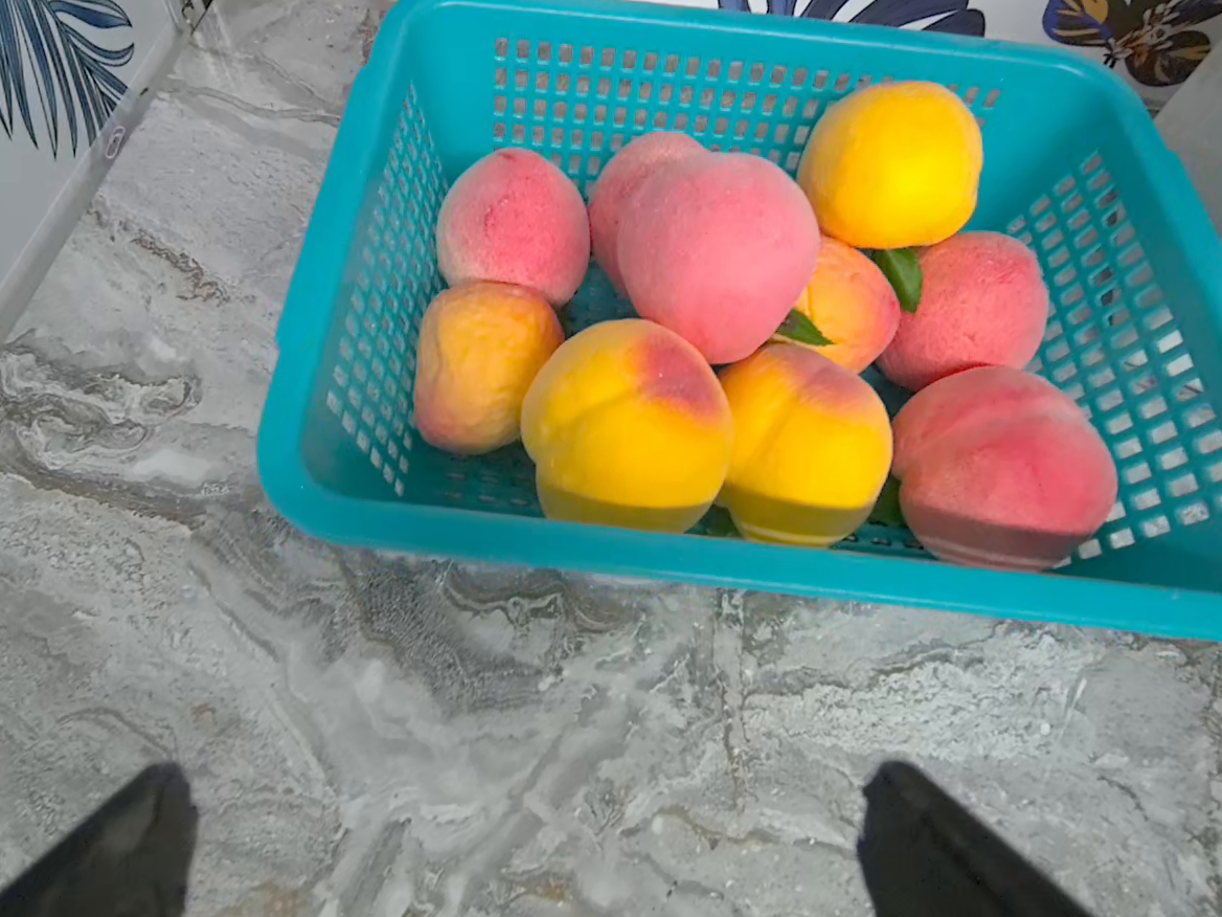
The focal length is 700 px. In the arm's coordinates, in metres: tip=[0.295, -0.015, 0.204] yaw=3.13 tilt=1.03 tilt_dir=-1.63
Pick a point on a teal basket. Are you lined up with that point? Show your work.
Teal basket: pixel (847, 589)
Spot straight below the gripper: (496, 849)
Offset right in the picture ~ 0.101 m
Offset up in the picture ~ 0.060 m
Picture right, in the arm's axes = (cos(yaw), sin(yaw)) = (cos(3.13), sin(3.13)) = (-1.000, 0.012)
Picture up, in the arm's axes = (-sin(yaw), cos(yaw)) = (-0.012, -1.000)
Move = offset right * picture right + offset up * picture up = 0.101 * (-1.000, 0.012) + 0.060 * (-0.012, -1.000) = (-0.102, -0.059) m
Goal = tip + move = (0.295, -0.015) + (-0.102, -0.059) = (0.193, -0.074) m
Distance to move = sqrt((-0.102)**2 + (-0.059)**2) = 0.118 m
Lined up (within 0.02 m)? 0.118 >= 0.02, so no
